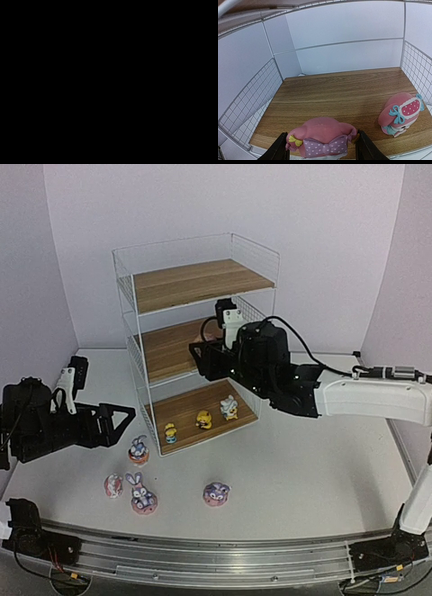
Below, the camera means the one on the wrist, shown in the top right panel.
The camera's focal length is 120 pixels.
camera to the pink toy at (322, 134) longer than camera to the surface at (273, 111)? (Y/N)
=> N
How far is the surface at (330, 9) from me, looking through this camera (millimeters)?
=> roughly 457 mm
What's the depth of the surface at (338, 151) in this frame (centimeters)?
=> roughly 6.6 cm
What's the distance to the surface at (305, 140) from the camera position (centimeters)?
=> roughly 6.6 cm
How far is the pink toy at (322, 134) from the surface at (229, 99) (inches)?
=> roughly 22.9 in
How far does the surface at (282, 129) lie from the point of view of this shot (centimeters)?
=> roughly 16.0 cm
